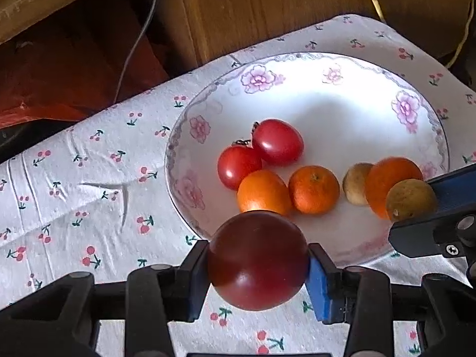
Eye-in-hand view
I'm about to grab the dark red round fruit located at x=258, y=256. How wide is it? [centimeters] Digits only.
3.8
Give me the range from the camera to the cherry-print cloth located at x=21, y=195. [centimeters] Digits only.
26.2
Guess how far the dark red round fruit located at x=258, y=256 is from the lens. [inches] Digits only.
5.2
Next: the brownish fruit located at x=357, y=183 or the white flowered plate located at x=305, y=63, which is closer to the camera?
brownish fruit
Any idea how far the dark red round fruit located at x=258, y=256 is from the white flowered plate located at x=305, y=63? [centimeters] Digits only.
19.5
